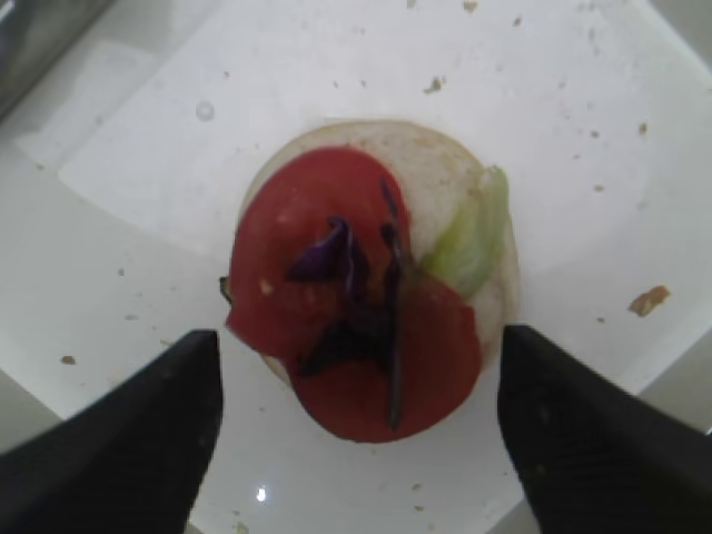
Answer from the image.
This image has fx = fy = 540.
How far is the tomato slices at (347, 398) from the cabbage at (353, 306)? 0.028 m
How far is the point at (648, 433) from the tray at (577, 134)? 0.118 m
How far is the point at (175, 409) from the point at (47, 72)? 0.131 m
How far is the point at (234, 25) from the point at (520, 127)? 0.094 m
